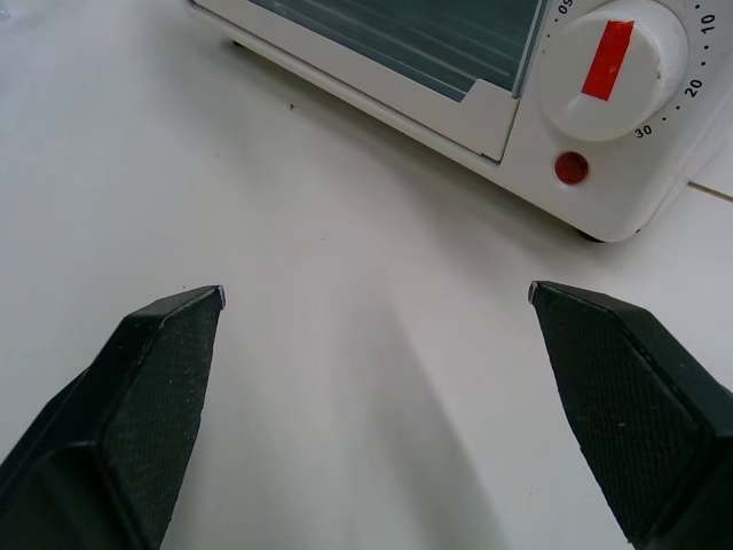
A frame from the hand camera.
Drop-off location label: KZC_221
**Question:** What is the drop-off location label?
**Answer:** The drop-off location label is KZC_221.

**Question:** how about the timer knob seen at column 609, row 59, is it farther than 200 mm from the camera
**Answer:** No.

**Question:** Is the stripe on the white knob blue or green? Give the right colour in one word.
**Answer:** Red

**Question:** From the camera's point of view, is pixel column 588, row 387 or the red lamp seen at column 570, row 169 farther away?
**Answer:** red lamp seen at column 570, row 169

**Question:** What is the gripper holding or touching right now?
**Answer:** The gripper isn't holding anything; its fingers are open and empty.

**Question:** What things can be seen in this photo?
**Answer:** A white toaster oven with a dial sits on a white surface, with two dark gripper fingers in the foreground.

**Question:** Would you say pixel column 359, row 531 sits under 300 mm away from the camera?
**Answer:** Yes.

